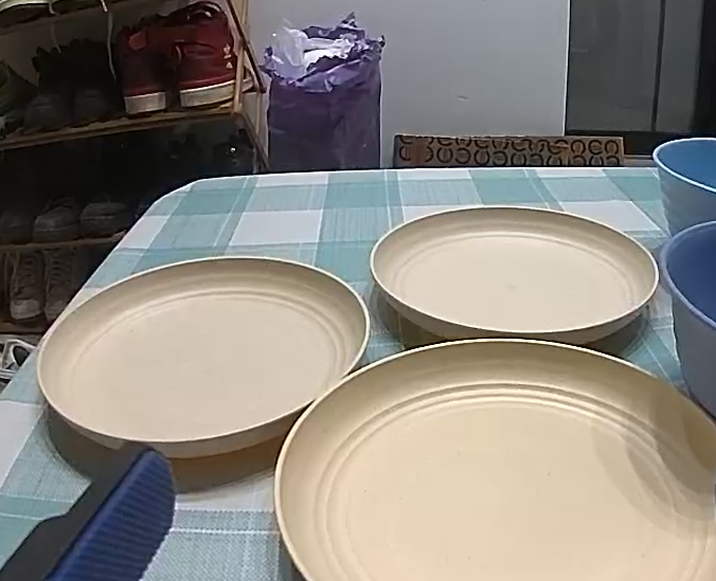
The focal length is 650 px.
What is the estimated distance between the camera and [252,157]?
120.9 centimetres

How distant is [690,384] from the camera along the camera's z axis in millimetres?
276

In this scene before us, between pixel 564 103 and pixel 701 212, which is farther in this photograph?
pixel 564 103

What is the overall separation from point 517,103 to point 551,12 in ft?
0.677

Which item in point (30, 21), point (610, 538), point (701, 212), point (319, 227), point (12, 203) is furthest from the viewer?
point (12, 203)

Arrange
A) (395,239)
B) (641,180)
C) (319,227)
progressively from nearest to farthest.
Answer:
(395,239)
(319,227)
(641,180)

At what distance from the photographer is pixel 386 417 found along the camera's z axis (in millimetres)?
313

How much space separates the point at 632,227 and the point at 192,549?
1.482 ft

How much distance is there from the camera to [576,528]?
249 millimetres

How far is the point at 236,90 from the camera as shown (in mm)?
1076

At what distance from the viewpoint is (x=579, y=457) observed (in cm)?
28.6

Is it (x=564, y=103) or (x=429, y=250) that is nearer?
(x=429, y=250)

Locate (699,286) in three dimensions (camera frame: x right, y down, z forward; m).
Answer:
(0.182, -0.001, 0.315)

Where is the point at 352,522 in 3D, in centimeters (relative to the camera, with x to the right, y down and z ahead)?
(-0.4, 9.6, 25.8)

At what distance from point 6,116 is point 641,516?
121.4cm

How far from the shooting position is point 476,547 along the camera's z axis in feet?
0.808

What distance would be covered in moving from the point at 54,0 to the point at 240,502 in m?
0.968

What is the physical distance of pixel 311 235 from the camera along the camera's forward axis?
0.552 metres

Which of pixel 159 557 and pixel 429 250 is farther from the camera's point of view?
pixel 429 250

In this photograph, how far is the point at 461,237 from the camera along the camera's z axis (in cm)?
49.5

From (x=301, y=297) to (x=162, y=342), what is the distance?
0.314 ft

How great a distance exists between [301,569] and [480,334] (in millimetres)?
180

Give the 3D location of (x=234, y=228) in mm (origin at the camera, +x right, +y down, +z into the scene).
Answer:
(-112, -55, 577)
